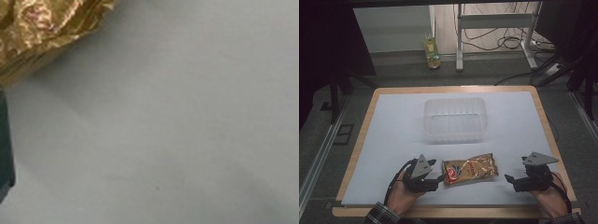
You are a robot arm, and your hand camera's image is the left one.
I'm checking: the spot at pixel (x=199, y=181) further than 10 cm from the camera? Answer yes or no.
yes
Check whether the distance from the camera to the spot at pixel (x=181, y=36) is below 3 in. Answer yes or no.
no
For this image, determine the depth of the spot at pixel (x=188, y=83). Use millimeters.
155 mm
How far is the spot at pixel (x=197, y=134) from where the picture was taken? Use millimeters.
146 mm
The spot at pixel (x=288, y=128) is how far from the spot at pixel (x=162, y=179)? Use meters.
0.047 m
